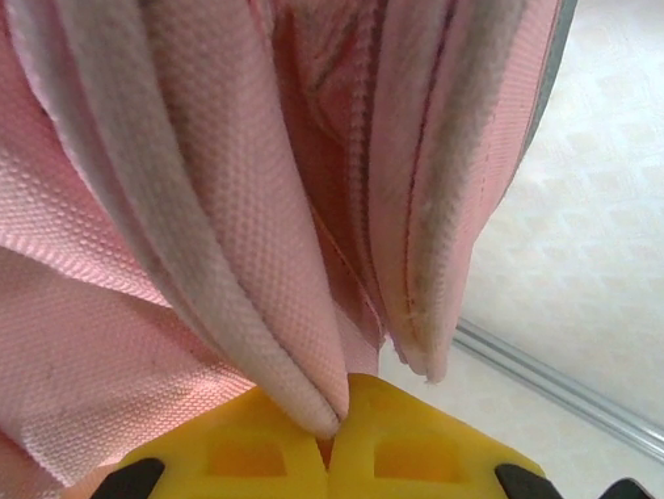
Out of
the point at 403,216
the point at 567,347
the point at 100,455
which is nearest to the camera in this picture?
the point at 403,216

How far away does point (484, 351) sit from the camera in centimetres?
80.2

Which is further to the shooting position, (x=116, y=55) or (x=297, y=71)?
(x=297, y=71)

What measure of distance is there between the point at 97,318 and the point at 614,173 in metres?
0.505

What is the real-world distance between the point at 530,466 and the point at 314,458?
1.06 inches

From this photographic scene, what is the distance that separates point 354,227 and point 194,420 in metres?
0.036

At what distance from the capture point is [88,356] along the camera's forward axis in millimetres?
80

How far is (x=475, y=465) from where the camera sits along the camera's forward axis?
6.3 centimetres

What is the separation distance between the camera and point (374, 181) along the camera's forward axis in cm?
6.4

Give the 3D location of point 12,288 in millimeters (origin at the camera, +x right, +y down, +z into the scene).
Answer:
(-46, 6, 73)

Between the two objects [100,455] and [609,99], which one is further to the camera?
[609,99]

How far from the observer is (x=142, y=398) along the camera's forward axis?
0.085 metres

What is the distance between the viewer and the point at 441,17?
5.0 cm

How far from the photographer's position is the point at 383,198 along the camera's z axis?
64mm

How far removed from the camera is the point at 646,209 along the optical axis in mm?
483

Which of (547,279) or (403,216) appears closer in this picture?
(403,216)

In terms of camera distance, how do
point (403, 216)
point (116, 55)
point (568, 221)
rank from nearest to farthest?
point (116, 55) → point (403, 216) → point (568, 221)

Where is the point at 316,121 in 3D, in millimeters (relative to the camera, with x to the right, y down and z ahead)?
(-2, -17, 68)

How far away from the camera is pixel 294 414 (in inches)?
2.65

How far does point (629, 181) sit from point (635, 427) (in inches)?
16.81

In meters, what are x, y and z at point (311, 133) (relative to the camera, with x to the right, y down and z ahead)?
(-0.003, -0.016, 0.069)

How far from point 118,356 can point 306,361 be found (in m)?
0.036
